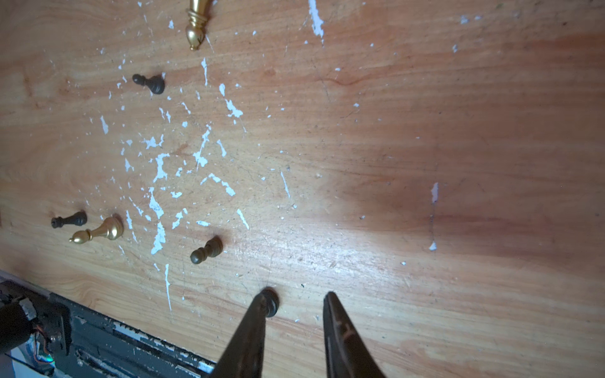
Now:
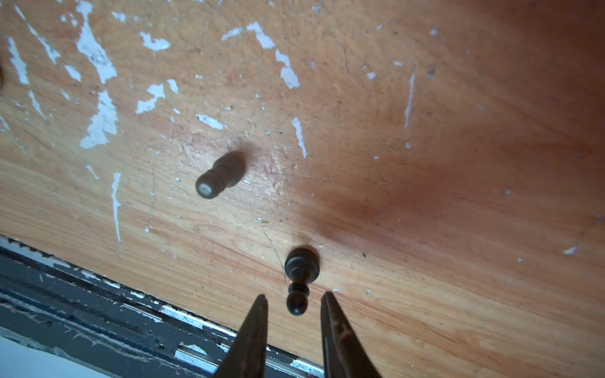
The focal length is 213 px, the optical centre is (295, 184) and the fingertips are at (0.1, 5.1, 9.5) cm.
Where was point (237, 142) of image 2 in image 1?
[216, 230]
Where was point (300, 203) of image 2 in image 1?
[255, 257]
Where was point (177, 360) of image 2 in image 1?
out of view
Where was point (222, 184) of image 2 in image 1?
[204, 254]
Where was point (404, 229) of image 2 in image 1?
[318, 259]
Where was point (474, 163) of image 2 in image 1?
[334, 205]
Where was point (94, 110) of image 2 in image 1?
[156, 232]
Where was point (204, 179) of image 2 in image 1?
[194, 253]
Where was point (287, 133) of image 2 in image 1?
[236, 218]
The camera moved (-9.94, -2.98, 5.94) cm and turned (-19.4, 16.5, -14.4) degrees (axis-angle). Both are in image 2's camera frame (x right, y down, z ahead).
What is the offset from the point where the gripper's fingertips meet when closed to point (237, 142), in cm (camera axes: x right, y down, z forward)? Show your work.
Same point in image 1: (216, 230)
Lens distortion: small
Without the rotation = (216, 230) rotated by (19.4, -16.5, 14.4) degrees = (134, 125)
Shift in x = 134 - 237 = -103 px
Pixels from centre = 134 - 295 = -161 px
Depth = (focal length · move right - pixels from centre · move ahead) / shift = (213 · (-9.94) - (-161) · 5.94) / (-103) = (-2117.22 - (-956.34)) / (-103) = -1160.88 / (-103) = 11.3 cm
Right of the camera = (x - centre x) · depth / focal length = (237 - 295) · 11.3 / 213 = -3.1 cm
Down from the camera = (y - centre y) · depth / focal length = (142 - 184) · 11.3 / 213 = -2.2 cm
From the fingertips = (right, down, depth) - fingertips = (-3.1, -2.2, 11.3) - (0.1, 5.1, 9.5) = (-3.2, -7.3, 1.8) cm
Between the fingers? no
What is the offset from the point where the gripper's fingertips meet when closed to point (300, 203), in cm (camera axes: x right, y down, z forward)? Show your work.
Same point in image 1: (255, 257)
Lens distortion: small
Without the rotation = (255, 257) rotated by (19.4, -16.5, 14.4) degrees = (180, 165)
Shift in x = 180 - 300 = -120 px
Pixels from centre = 180 - 295 = -115 px
Depth = (focal length · move right - pixels from centre · move ahead) / shift = (213 · (-9.94) - (-115) · 5.94) / (-120) = (-2117.22 - (-683.1)) / (-120) = -1434.12 / (-120) = 12.0 cm
Right of the camera = (x - centre x) · depth / focal length = (300 - 295) · 12.0 / 213 = 0.3 cm
Down from the camera = (y - centre y) · depth / focal length = (203 - 184) · 12.0 / 213 = 1.1 cm
From the fingertips = (right, down, depth) - fingertips = (0.3, 1.1, 12.0) - (0.1, 5.1, 9.5) = (0.2, -4.0, 2.5) cm
Between the fingers? no
